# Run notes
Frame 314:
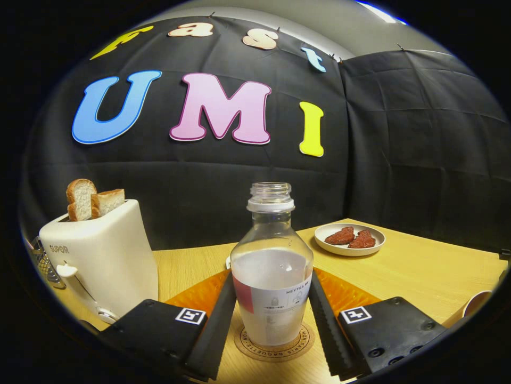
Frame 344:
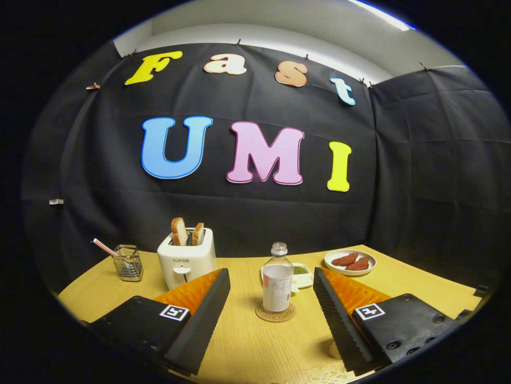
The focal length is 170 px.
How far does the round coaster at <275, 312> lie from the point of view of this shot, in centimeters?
28.6

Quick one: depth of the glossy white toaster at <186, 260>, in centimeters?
30.4

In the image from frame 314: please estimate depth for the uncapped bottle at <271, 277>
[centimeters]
9.7

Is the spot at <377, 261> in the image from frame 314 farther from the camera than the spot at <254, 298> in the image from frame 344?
No.

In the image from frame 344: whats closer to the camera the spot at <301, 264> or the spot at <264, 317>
spot at <264, 317>

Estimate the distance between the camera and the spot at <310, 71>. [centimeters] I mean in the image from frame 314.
72.5

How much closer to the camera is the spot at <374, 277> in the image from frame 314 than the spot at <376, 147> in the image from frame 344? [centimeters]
72.3

